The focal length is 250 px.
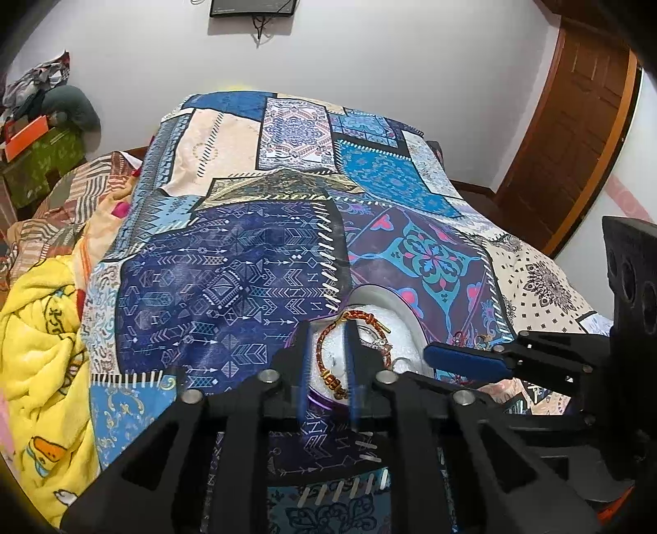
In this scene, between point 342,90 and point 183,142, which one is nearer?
point 183,142

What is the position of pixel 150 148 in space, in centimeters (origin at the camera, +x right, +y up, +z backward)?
(-36.0, 23.5, -37.2)

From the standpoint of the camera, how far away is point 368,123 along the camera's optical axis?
634mm

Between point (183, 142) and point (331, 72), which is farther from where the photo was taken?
point (331, 72)

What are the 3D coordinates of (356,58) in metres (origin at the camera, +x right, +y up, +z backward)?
(0.139, 1.089, -0.995)

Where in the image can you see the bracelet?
(325, 348)

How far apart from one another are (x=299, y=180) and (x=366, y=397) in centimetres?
31.8

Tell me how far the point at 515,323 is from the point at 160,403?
36.0 cm

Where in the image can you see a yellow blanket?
(37, 348)

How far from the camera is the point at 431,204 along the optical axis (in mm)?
493

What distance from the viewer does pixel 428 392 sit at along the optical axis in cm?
7.1

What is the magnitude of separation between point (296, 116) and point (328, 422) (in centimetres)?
64.5

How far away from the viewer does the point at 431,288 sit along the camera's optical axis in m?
0.228

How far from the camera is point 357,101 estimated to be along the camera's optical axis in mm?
1202

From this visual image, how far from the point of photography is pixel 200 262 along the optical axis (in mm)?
192

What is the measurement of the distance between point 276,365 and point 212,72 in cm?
140.2

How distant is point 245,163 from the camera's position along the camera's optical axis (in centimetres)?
43.6

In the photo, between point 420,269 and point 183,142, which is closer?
point 420,269

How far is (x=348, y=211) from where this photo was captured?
0.262 m
